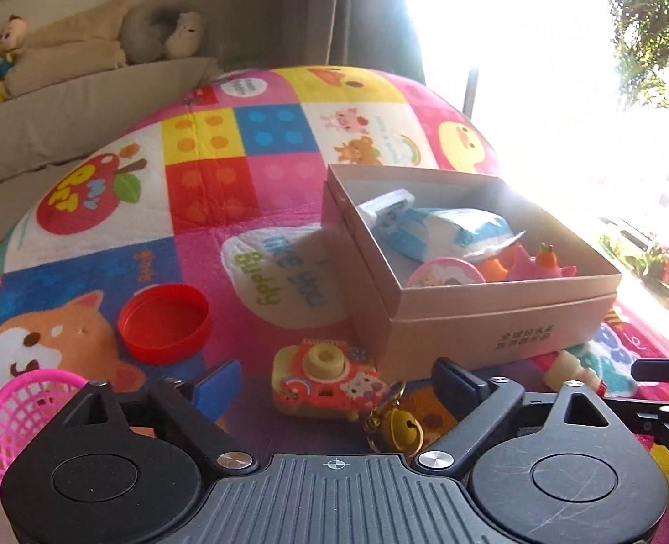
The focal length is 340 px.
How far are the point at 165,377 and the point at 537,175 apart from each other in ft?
8.067

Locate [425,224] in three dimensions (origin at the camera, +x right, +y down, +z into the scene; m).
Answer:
(0.073, -0.038, 0.266)

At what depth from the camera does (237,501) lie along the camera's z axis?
0.047m

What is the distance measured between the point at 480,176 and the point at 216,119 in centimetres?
33.3

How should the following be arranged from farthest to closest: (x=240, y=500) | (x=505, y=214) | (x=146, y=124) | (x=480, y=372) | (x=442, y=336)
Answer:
(x=146, y=124) → (x=505, y=214) → (x=480, y=372) → (x=442, y=336) → (x=240, y=500)

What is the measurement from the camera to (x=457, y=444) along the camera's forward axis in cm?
6.5

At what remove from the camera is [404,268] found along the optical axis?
28.7 centimetres

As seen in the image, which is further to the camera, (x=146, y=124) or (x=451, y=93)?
(x=451, y=93)

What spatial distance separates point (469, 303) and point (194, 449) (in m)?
0.144

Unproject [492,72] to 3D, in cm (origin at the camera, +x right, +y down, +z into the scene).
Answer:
(125.8, -159.4, 217.3)

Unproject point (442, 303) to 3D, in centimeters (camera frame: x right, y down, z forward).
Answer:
(5.3, 1.5, 16.1)

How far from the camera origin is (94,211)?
0.948 feet

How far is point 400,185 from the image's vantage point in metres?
0.326

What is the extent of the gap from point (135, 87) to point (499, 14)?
2.553 meters

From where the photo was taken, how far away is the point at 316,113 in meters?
0.458

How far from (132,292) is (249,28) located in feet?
4.074

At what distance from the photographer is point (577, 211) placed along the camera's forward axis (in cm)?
140.7

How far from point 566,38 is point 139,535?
252.9 centimetres

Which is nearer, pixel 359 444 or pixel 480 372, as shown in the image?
pixel 359 444

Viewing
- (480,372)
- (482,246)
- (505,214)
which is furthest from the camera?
(505,214)

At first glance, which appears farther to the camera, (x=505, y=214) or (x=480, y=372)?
(x=505, y=214)

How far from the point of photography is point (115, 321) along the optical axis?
209 mm

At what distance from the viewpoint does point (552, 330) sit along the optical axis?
19.6cm
